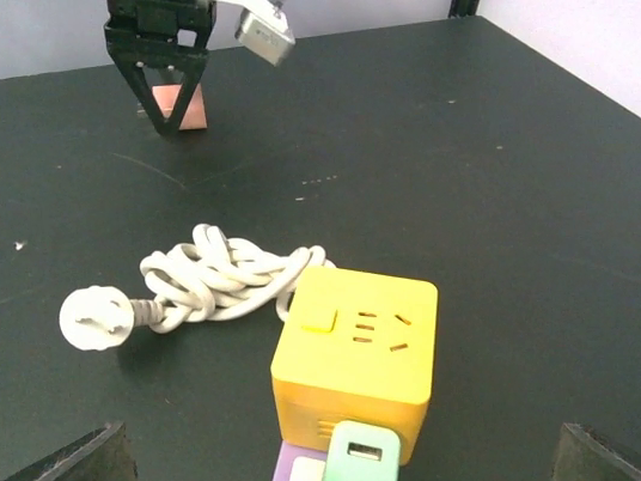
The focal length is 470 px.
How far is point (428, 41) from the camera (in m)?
0.583
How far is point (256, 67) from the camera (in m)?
0.506
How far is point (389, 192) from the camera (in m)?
0.381
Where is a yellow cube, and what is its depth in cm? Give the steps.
Location: (353, 359)
Endpoints: (276, 350), (432, 375)
Size in the image = √((432 - 276)² + (375 - 350)²) = 158 px
Physical size ≈ 5.8 cm
Distance from the camera = focal length × physical size / size in the image = 470 × 5.8 / 158 = 17.3 cm
